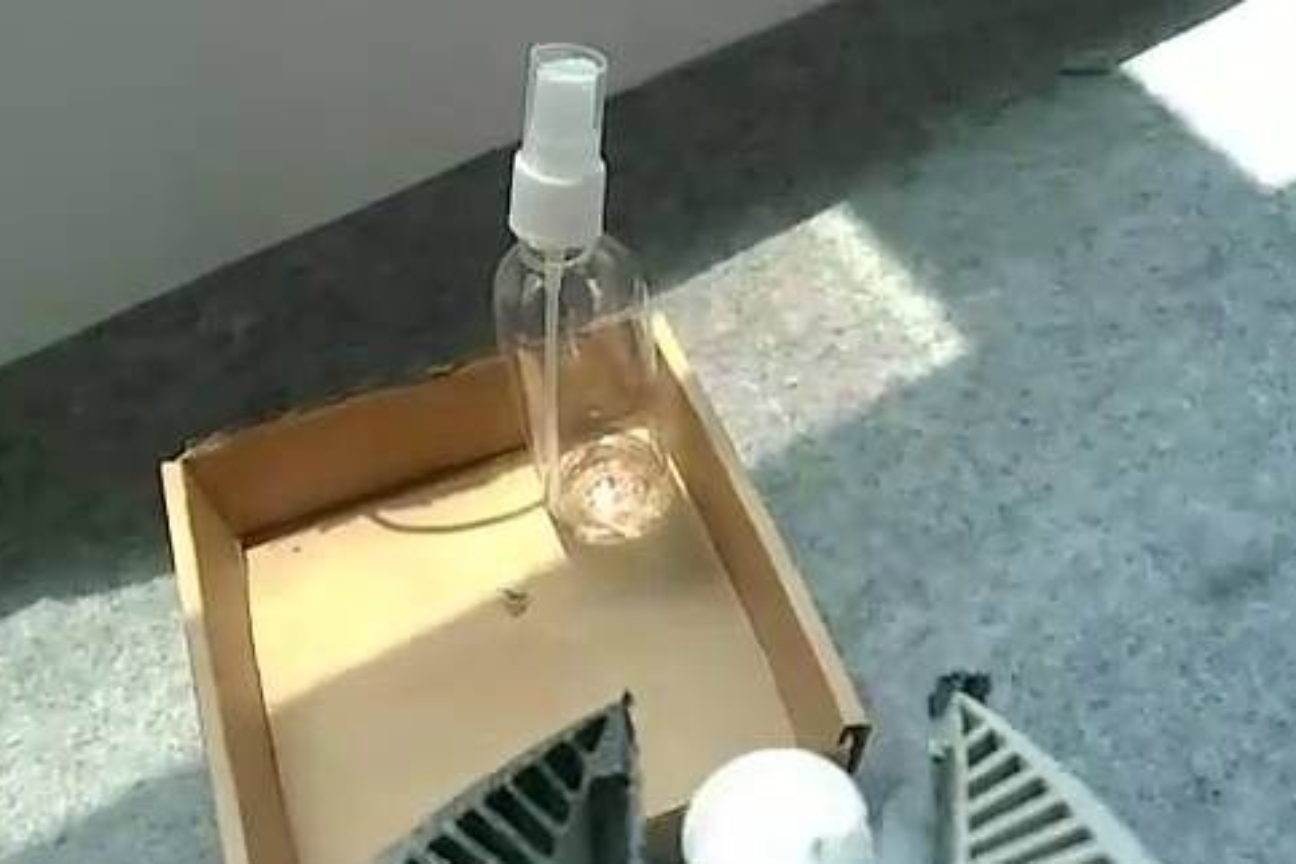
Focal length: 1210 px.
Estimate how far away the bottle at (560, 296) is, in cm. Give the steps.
Actual size ≈ 3.9 cm
Edges: (495, 307), (644, 283)
Apparent size = √((644 - 495)² + (307 - 283)²) = 151 px
Depth = focal length × actual size / apparent size = 1210 × 3.9 / 151 = 31.3 cm
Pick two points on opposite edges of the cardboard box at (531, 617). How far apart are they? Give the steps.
Actual size ≈ 15.7 cm
Edges: (196, 690), (791, 561)
Apparent size = √((791 - 196)² + (690 - 561)²) = 609 px
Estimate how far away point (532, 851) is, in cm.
11.2
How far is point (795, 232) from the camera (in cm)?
44.8
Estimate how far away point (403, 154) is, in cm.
46.2
